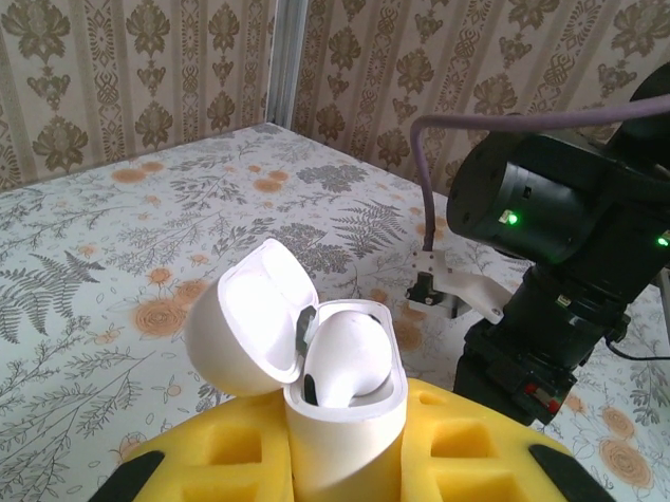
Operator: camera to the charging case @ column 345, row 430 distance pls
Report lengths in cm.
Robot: Somewhere near 6.1 centimeters.
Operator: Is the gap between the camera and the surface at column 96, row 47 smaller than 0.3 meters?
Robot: no
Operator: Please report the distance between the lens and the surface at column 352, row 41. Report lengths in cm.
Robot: 72.8 centimeters, roughly.
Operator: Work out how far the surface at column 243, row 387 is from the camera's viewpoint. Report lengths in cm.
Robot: Depth: 6.4 centimeters.
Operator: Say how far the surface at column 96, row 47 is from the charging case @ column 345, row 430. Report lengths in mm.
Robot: Best guess: 613 millimeters.
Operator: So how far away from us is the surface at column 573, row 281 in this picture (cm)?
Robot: Its depth is about 24.1 centimeters.
